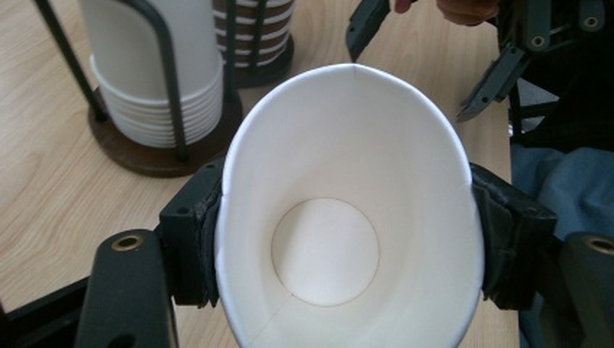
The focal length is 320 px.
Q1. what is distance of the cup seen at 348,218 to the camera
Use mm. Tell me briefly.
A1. The distance from the camera to the cup seen at 348,218 is 139mm.

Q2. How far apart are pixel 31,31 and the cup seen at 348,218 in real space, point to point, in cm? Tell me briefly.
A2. The actual distance between pixel 31,31 and the cup seen at 348,218 is close to 30.2cm.

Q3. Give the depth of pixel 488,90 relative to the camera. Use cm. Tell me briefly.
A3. The camera is separated from pixel 488,90 by 15.4cm.

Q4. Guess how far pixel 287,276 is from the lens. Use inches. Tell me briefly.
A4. Measured from the camera, pixel 287,276 is 5.1in away.

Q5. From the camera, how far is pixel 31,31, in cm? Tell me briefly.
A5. The distance from the camera to pixel 31,31 is 25.5cm.

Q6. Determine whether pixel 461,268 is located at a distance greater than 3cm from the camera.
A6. yes

